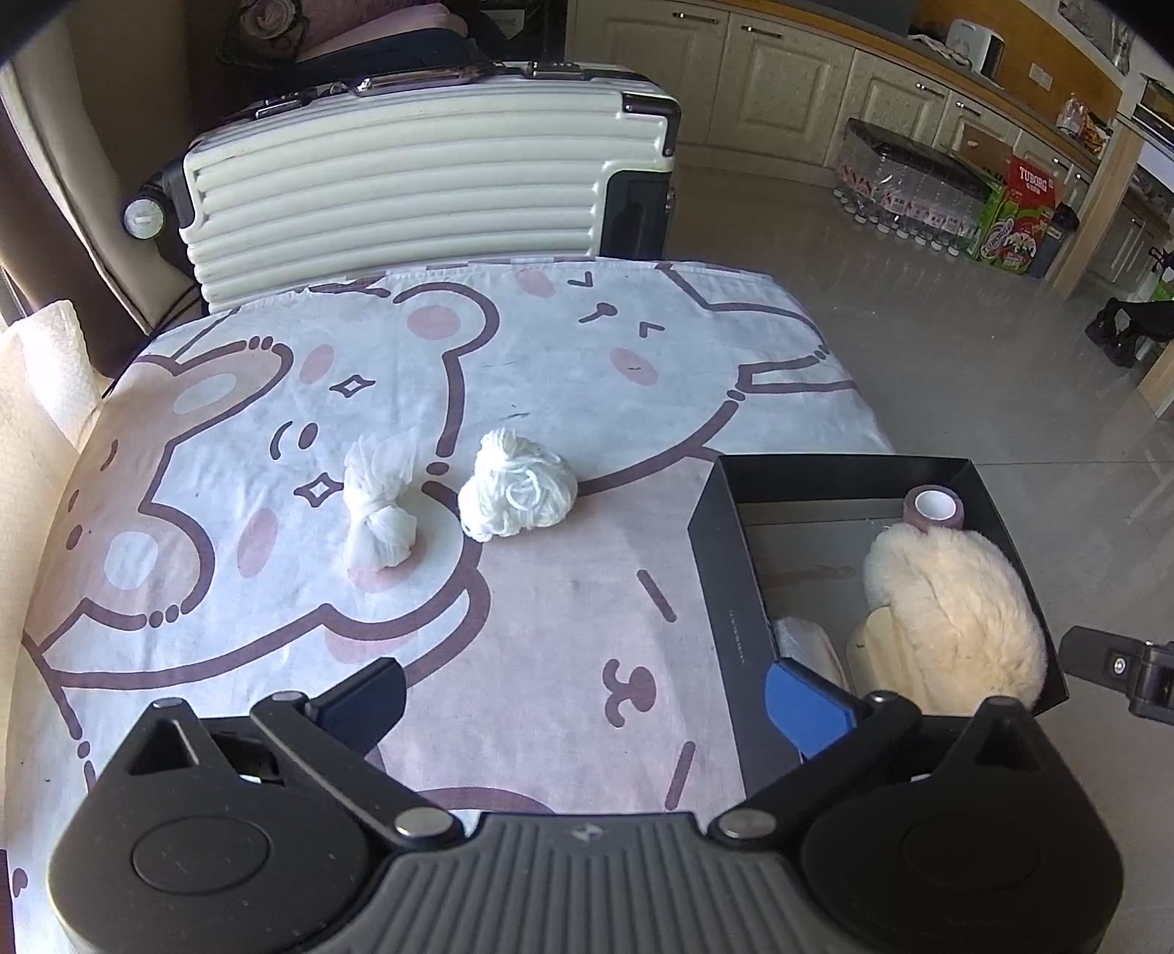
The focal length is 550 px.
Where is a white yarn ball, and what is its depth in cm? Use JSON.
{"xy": [517, 494], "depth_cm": 29.8}
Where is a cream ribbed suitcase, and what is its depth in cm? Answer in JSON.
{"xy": [412, 191], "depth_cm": 40.4}
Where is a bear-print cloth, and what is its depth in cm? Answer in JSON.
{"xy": [551, 352], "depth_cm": 42.0}
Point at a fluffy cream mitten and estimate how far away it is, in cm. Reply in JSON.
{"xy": [954, 609], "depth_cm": 25.1}
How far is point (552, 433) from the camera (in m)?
0.372
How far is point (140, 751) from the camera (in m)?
0.064
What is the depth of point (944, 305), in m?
0.915
